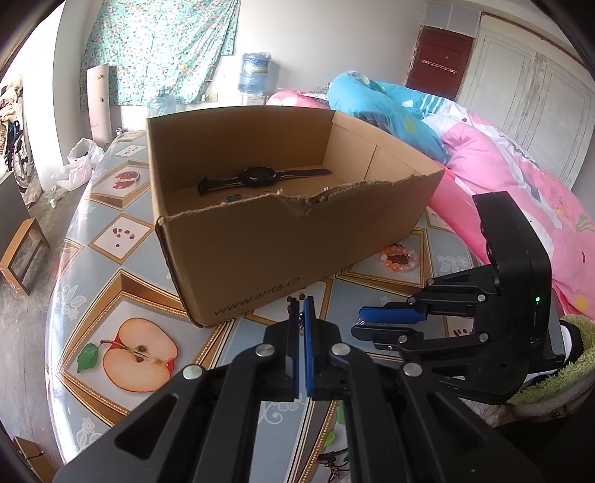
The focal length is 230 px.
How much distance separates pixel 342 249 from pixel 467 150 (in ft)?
1.912

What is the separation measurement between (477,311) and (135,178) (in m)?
0.456

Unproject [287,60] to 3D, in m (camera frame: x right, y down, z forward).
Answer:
(-0.098, -1.706, 1.663)

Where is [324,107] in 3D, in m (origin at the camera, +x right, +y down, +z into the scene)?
(0.093, -0.469, 0.701)

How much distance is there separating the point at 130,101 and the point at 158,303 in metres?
2.081

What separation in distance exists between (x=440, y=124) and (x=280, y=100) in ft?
1.991

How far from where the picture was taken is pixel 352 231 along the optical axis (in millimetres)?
186

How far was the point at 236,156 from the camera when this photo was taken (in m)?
0.309

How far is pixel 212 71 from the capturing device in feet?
4.798

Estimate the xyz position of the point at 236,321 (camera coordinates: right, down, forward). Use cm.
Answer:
(-5.0, 6.6, 17.5)

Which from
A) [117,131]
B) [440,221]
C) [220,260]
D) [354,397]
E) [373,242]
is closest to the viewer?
[354,397]

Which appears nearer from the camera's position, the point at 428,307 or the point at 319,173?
the point at 428,307

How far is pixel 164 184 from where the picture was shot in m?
0.267

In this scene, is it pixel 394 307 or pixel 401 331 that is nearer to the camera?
pixel 401 331

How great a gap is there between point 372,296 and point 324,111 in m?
0.298

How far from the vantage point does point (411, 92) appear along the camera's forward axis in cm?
68.9

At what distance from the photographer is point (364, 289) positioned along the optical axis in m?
0.225

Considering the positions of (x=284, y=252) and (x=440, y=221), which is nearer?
(x=284, y=252)

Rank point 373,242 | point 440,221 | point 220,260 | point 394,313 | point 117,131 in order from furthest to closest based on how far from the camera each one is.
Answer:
1. point 117,131
2. point 440,221
3. point 373,242
4. point 394,313
5. point 220,260

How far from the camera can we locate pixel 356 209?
164mm

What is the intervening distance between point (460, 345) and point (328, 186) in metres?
0.300

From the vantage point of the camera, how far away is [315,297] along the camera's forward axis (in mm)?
208

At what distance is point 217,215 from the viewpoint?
98 mm
